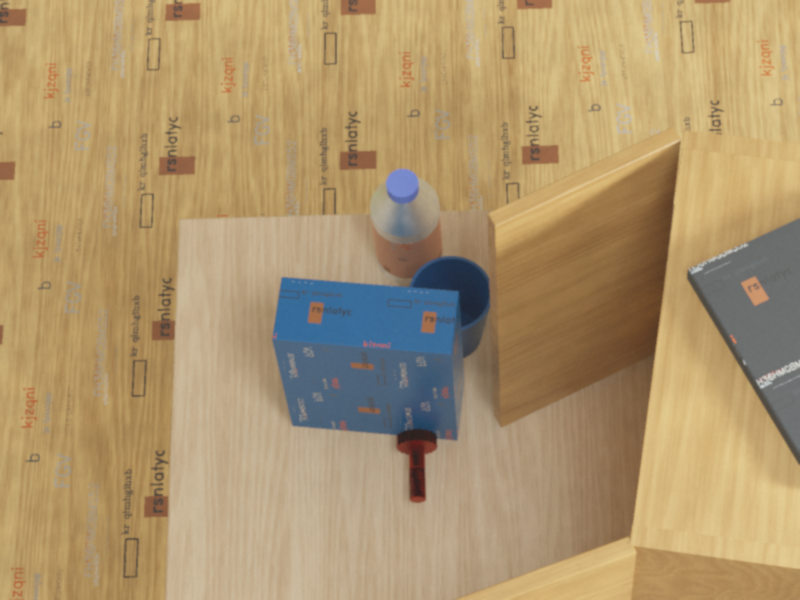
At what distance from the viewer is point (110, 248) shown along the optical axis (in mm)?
3155

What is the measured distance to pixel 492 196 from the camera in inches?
124.41

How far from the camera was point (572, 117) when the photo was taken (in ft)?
10.521

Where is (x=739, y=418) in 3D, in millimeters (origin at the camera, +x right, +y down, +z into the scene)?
(257, 90, 1789)

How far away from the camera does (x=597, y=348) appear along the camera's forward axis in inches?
86.09

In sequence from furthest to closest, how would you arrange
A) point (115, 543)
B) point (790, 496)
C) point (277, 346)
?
point (115, 543)
point (277, 346)
point (790, 496)

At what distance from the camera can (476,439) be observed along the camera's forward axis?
2.241m

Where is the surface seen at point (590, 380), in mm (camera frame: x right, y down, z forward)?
(181, 76, 2247)

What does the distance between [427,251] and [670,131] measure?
421mm

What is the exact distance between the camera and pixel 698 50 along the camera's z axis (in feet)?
10.639

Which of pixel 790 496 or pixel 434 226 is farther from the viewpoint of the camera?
pixel 434 226

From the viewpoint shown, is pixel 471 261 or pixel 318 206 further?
pixel 318 206

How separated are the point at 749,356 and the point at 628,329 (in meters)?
0.394

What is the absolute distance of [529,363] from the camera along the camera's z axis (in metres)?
2.140

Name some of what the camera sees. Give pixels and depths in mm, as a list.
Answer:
- box (370, 356): 2087 mm
- bottle (405, 225): 2216 mm

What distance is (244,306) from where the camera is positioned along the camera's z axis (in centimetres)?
231.4

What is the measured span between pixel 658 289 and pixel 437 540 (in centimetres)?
31.3

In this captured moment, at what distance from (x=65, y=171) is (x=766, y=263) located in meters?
1.574
